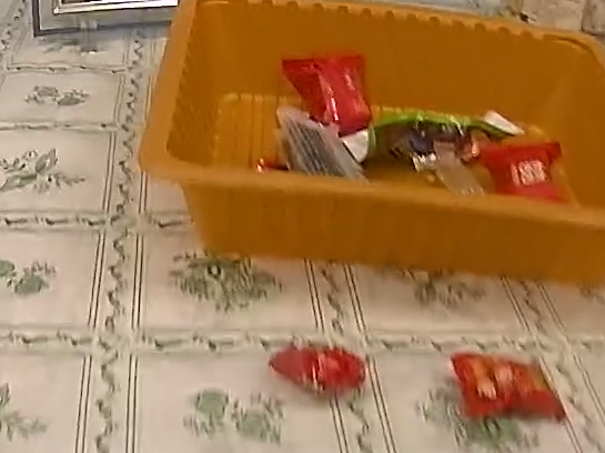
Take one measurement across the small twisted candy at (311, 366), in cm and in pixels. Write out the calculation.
Actual span ≈ 3.9 cm
Opposite edges: (270, 360), (365, 376)
Span in the image = √((365 − 270)² + (376 − 360)²) = 96 px
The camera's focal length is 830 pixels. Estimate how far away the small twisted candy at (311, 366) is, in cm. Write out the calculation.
Distance from the camera = focal length × actual span / span in the image = 830 × 3.9 / 96 = 33.7 cm
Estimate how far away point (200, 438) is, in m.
0.315
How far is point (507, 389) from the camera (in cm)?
33.1
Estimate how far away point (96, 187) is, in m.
0.430
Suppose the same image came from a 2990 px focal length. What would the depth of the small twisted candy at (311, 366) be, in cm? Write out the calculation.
Distance from the camera = focal length × actual span / span in the image = 2990 × 3.9 / 96 = 121.5 cm
